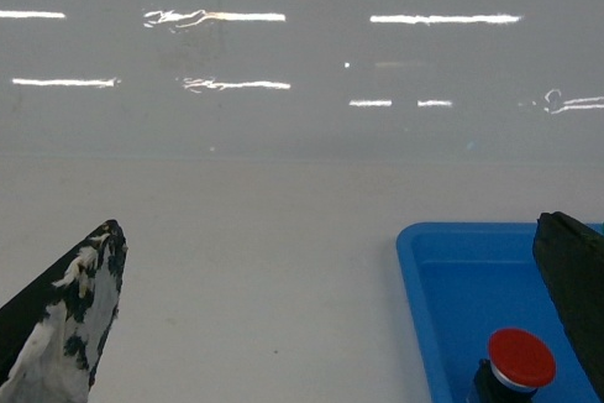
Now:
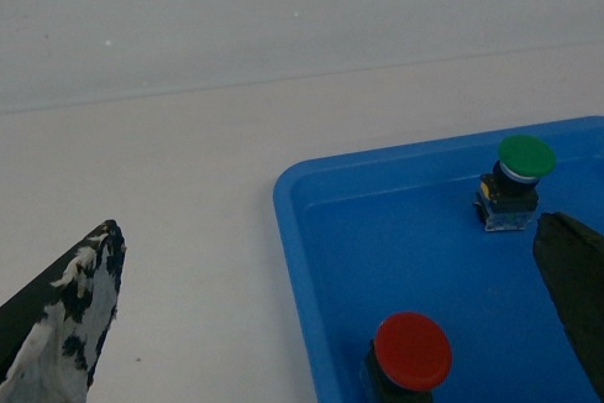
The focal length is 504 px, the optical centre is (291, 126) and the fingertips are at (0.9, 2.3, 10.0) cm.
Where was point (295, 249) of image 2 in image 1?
[415, 286]
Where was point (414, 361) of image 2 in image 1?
[522, 363]
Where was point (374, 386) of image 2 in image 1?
[483, 396]
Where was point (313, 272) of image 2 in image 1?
[428, 309]
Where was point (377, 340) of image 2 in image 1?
[488, 348]
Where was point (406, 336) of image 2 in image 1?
[515, 345]
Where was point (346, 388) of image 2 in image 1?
out of view
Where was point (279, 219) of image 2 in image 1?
[401, 262]
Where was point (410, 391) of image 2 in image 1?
[518, 392]
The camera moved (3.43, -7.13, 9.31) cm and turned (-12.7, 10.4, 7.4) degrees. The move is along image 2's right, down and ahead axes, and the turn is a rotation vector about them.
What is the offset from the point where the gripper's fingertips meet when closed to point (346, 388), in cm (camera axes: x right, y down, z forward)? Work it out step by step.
Match in image 1: out of view, so can't triangulate
Depth: about 29.8 cm
Right of the camera = (x - centre x) * depth / focal length = (346 - 291) * 29.8 / 504 = 3.3 cm
Down from the camera = (y - centre y) * depth / focal length = (388 - 126) * 29.8 / 504 = 15.5 cm
From the fingertips = (right, down, depth) - fingertips = (3.3, 15.5, 29.8) - (0.9, 2.3, 10.0) = (2.4, 13.2, 19.8) cm
If I closed now, would that point be between the fingertips? no
